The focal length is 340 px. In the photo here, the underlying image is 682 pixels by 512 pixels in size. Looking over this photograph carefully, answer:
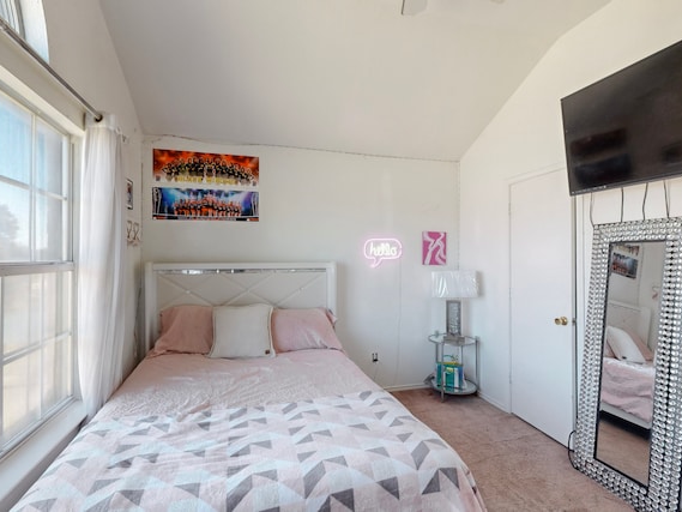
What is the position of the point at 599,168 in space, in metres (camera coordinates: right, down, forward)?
(1.55, -0.52, 2.06)

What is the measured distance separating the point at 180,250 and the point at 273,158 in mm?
1162

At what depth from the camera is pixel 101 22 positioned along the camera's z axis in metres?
2.01

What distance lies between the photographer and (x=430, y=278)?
11.5 feet

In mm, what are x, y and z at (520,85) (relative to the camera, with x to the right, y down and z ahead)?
(1494, -1417, 2848)

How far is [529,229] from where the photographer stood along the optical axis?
2.78 meters

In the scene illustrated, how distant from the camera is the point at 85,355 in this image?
1.69 m

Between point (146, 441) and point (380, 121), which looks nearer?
point (146, 441)

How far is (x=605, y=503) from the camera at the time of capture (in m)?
1.89

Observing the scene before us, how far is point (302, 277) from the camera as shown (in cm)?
308

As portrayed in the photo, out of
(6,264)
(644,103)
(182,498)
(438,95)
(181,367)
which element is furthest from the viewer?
(438,95)

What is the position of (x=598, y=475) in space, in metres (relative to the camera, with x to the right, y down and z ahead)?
(1.53, 1.31, 2.04)

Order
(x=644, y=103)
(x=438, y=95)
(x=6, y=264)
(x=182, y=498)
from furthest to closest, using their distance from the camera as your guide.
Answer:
(x=438, y=95) → (x=644, y=103) → (x=6, y=264) → (x=182, y=498)

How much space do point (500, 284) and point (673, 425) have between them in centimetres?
152

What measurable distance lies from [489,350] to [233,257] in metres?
2.54

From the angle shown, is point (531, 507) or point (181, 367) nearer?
point (531, 507)

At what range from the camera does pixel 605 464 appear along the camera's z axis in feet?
6.63

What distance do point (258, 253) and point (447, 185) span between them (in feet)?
6.88

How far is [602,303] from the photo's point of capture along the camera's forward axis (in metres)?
2.13

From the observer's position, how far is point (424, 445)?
1.28 m

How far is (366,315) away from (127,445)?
2.33 m

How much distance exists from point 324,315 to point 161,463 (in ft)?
5.99
